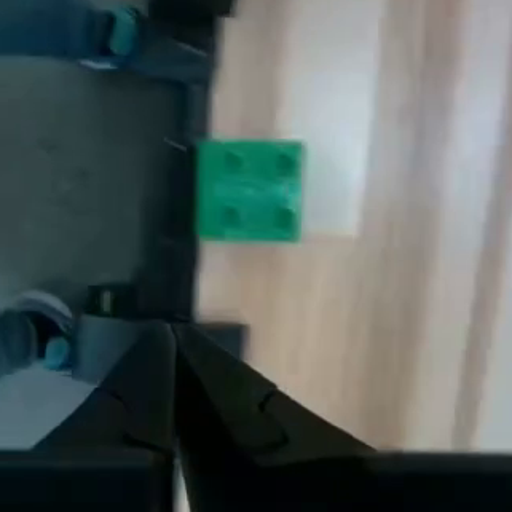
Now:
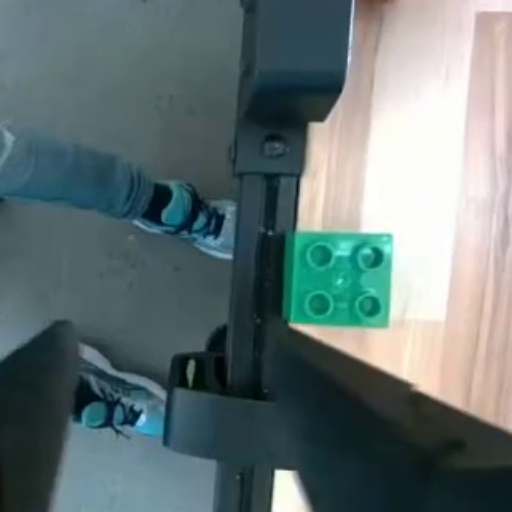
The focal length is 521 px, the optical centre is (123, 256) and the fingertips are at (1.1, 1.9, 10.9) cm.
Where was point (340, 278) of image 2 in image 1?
[251, 188]
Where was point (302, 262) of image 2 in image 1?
[211, 172]
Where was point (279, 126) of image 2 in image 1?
[193, 24]
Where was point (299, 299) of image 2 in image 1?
[209, 211]
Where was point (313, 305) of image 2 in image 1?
[224, 218]
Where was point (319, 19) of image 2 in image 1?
out of view
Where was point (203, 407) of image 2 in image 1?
[112, 332]
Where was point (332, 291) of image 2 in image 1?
[243, 202]
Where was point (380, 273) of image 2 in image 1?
[291, 183]
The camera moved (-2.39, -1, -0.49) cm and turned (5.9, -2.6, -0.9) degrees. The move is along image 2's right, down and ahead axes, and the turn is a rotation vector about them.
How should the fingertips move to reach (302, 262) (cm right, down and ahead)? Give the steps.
In image 1: (211, 172)
Lens distortion: small
With the camera's turn undone = (211, 172) rotated by (-5.9, 2.6, 0.9) degrees = (235, 227)
Disparity in x = 235 - 302 = -67 px
Pixels from centre = 235 - 123 = 112 px
Depth = (focal length * move right - pixels from centre * move ahead) / disparity = (521 * (-2.39) - 112 * (-0.49)) / (-67) = (-1245.19 - (-54.88)) / (-67) = -1190.31 / (-67) = 17.8 cm
Right of the camera = (x - centre x) * depth / focal length = (302 - 123) * 17.8 / 521 = 6.1 cm
Down from the camera = (y - centre y) * depth / focal length = (262 - 256) * 17.8 / 521 = 0.2 cm
From the fingertips = (right, down, depth) - fingertips = (6.1, 0.2, 17.8) - (1.1, 1.9, 10.9) = (5.0, -1.7, 6.9) cm
Would the fingertips close on that exact spot? no
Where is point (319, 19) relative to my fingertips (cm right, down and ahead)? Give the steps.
In image 1: out of view, so can't triangulate
Estimated depth ≈ 13.6 cm
Right of the camera = (x - centre x) * depth / focal length = (319 - 123) * 13.6 / 521 = 5.1 cm
Down from the camera = (y - centre y) * depth / focal length = (19 - 256) * 13.6 / 521 = -6.2 cm
From the fingertips = (right, down, depth) - fingertips = (5.1, -6.2, 13.6) - (1.1, 1.9, 10.9) = (4.0, -8.1, 2.7) cm
Would the fingertips close on that exact spot? no
